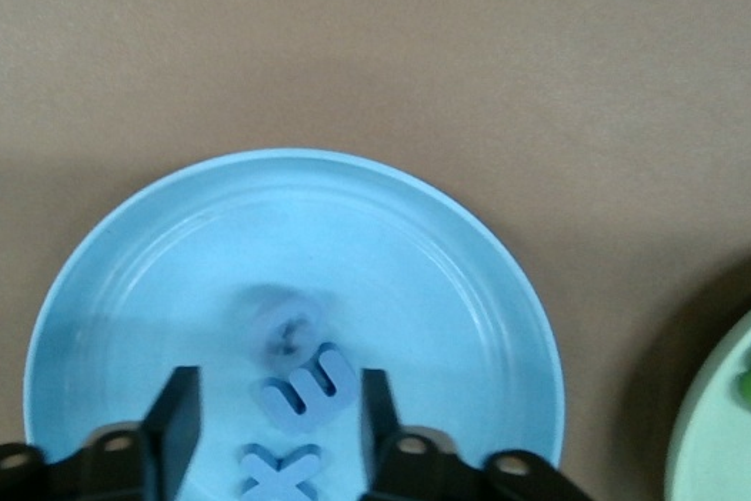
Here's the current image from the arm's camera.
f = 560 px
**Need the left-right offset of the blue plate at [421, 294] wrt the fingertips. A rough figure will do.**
right 5 cm

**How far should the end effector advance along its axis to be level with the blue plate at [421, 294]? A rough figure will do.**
5 cm

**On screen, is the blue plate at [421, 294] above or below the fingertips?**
above

